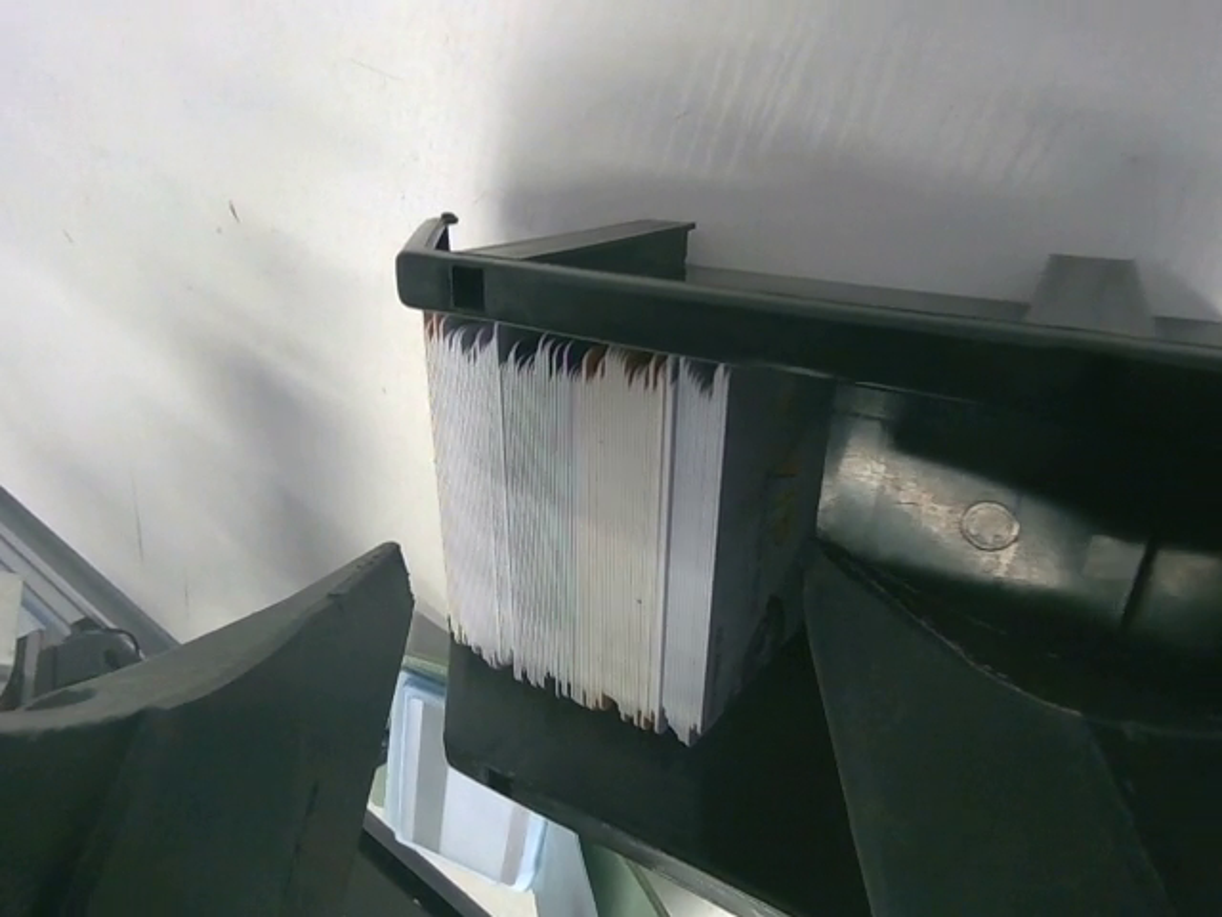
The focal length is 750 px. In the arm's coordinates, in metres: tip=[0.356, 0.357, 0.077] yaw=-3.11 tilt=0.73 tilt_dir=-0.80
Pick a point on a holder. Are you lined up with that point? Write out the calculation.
Holder: at (764, 316)
Going straight down, the gripper lands at: (619, 546)
Error right in the image ≈ 0.035 m
Error up in the image ≈ 0.053 m
Image right, in the arm's axes = (cos(yaw), sin(yaw)) = (cos(-3.11), sin(-3.11)) = (-1.000, -0.032)
Image up, in the arm's axes = (-sin(yaw), cos(yaw)) = (0.032, -1.000)
Move = error right · image right + error up · image up = 0.035 · (-1.000, -0.032) + 0.053 · (0.032, -1.000) = (-0.033, -0.054) m
New position = tip + move = (0.356, 0.357) + (-0.033, -0.054) = (0.323, 0.303) m
Length of the move = √((-0.033)² + (-0.054)²) = 0.063 m
Lined up (within 0.02 m)? 0.063 ≥ 0.02, so no
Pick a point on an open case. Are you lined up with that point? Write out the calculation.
Open case: at (449, 803)
Going straight down, the gripper lands at: (619, 546)
Error right in the image ≈ -0.106 m
Error up in the image ≈ -0.162 m
Image right, in the arm's axes = (cos(yaw), sin(yaw)) = (cos(-3.11), sin(-3.11)) = (-1.000, -0.032)
Image up, in the arm's axes = (-sin(yaw), cos(yaw)) = (0.032, -1.000)
Move = error right · image right + error up · image up = -0.106 · (-1.000, -0.032) + (-0.162) · (0.032, -1.000) = (0.101, 0.165) m
New position = tip + move = (0.356, 0.357) + (0.101, 0.165) = (0.457, 0.522) m
Length of the move = √(0.101² + 0.165²) = 0.193 m
Lined up (within 0.02 m)? 0.193 ≥ 0.02, so no
